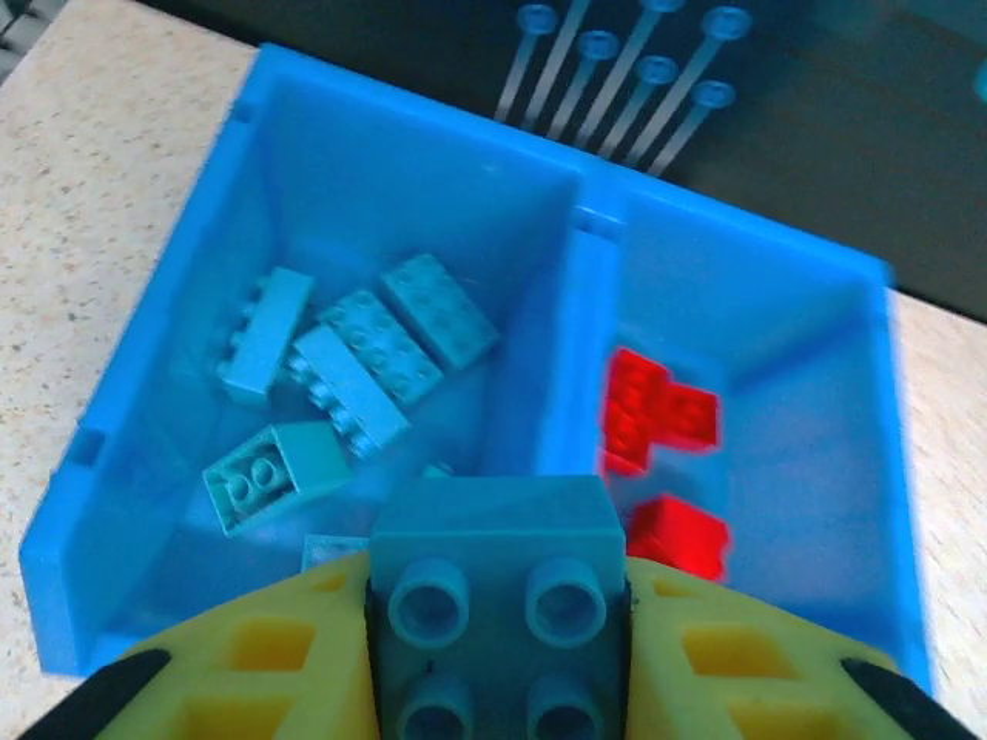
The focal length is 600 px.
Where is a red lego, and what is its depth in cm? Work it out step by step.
Position in the image: (673, 532)
Edge pixels: (633, 520), (725, 548)
Size in the image = sqrt((725 - 633)^2 + (548 - 520)^2) = 96 px
Actual size ≈ 4.7 cm
Depth = focal length * actual size / size in the image = 600 * 4.7 / 96 = 29.4 cm
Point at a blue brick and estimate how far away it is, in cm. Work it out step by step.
Position in the image: (448, 322)
Edge pixels: (400, 266), (477, 358)
Size in the image = sqrt((477 - 400)^2 + (358 - 266)^2) = 120 px
Actual size ≈ 6.4 cm
Depth = focal length * actual size / size in the image = 600 * 6.4 / 120 = 32.0 cm
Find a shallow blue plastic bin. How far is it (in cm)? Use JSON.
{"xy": [336, 176], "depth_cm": 28.6}
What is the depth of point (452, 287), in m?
0.33
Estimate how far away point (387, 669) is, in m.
0.07
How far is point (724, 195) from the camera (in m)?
0.42
